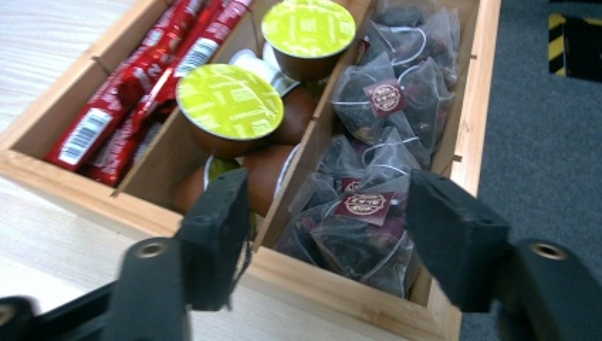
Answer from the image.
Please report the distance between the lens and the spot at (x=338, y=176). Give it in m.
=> Looks like 0.184 m.
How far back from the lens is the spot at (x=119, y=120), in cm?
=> About 18.2 cm.
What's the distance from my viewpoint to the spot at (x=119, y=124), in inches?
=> 7.3 in from the camera.
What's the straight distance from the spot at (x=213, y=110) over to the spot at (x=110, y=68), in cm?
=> 9.5 cm
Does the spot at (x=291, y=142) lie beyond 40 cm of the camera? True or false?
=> false
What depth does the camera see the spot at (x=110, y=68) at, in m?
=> Around 0.190 m.
